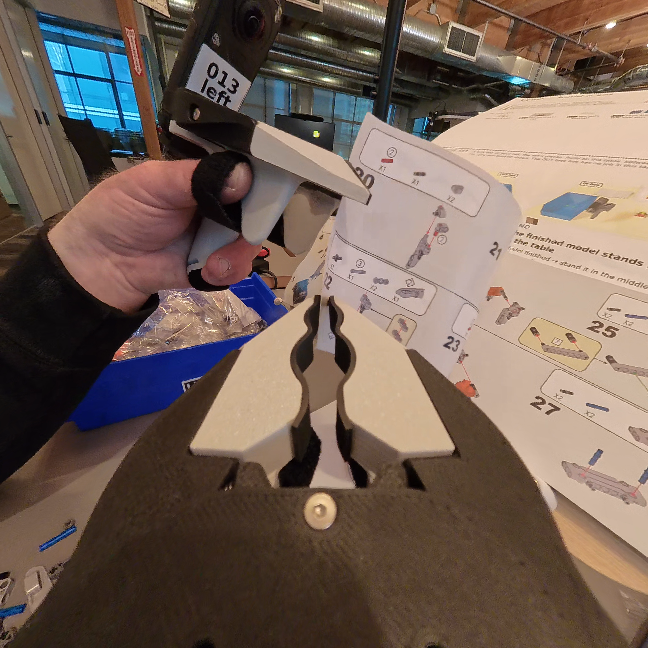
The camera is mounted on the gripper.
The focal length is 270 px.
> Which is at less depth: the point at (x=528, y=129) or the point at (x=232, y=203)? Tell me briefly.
Looks like the point at (x=232, y=203).
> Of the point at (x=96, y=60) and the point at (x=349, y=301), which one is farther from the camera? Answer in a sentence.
It's the point at (x=96, y=60).
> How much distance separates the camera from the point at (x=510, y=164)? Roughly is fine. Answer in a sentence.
The camera is 0.25 m from the point at (x=510, y=164).
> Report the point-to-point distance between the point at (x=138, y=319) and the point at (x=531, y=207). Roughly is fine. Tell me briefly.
About 0.32 m apart.
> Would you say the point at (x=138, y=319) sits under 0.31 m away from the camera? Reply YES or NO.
YES
